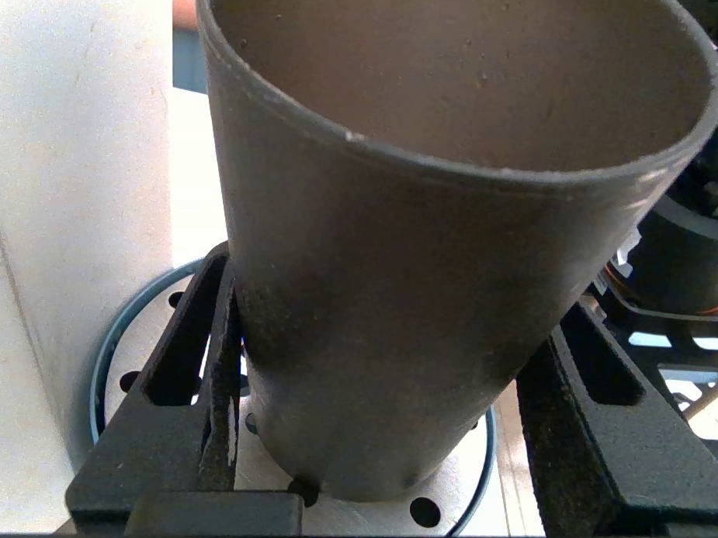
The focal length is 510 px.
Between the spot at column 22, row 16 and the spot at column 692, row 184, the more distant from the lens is the spot at column 692, row 184.
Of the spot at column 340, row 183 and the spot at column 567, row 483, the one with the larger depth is the spot at column 567, row 483.
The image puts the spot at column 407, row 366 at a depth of 10.3 cm.
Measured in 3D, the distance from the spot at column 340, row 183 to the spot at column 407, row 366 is 4.7 cm.
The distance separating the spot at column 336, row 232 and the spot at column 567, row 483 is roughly 7.8 cm.
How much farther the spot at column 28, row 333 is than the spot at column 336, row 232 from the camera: 3.1 cm.
